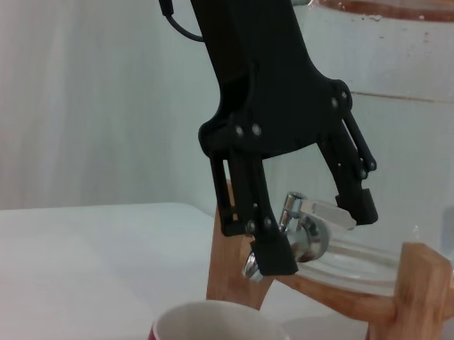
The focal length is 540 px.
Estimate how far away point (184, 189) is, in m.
0.856
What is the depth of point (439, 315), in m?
0.319
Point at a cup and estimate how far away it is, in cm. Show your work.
Location: (206, 330)
Endpoints: (151, 331), (284, 331)
Apparent size = 284 - 151 = 133 px
Actual size ≈ 8.0 cm
Depth = focal length × actual size / apparent size = 540 × 8.0 / 133 = 32.5 cm
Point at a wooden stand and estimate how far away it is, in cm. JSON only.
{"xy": [405, 320], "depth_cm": 32.8}
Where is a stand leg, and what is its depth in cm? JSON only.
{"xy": [408, 338], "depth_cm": 32.6}
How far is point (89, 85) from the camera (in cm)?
110.1
